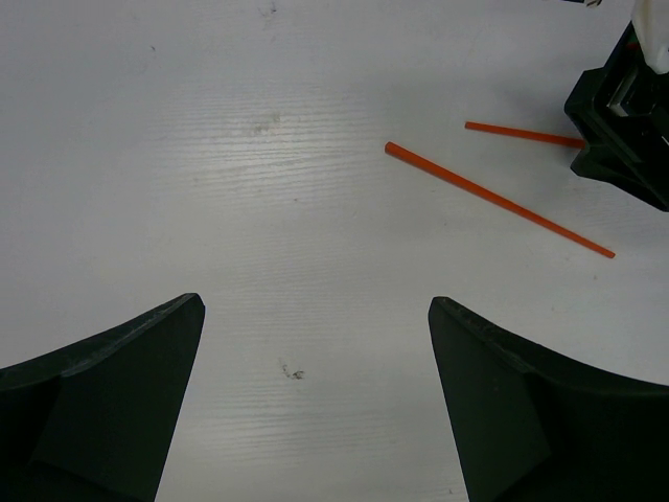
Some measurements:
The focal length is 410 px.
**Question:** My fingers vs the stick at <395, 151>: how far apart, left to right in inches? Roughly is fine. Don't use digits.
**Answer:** right by two inches

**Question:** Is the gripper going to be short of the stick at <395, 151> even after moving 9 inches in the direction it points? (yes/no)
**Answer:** no

